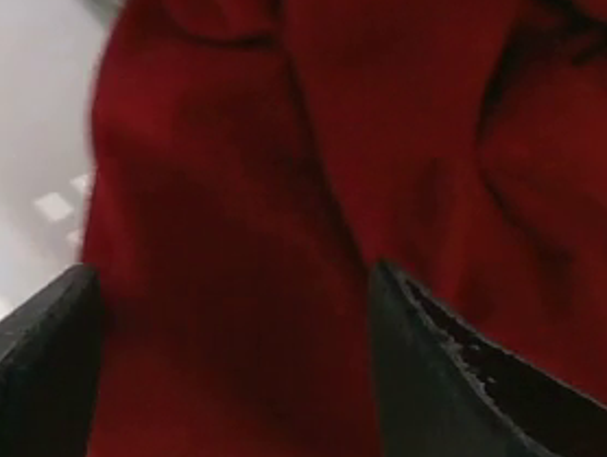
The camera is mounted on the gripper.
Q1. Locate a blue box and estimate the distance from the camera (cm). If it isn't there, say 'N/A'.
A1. N/A

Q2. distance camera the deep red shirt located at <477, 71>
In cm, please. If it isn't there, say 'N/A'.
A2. Its depth is about 14.6 centimetres.

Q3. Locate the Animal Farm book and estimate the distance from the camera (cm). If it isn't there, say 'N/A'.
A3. N/A

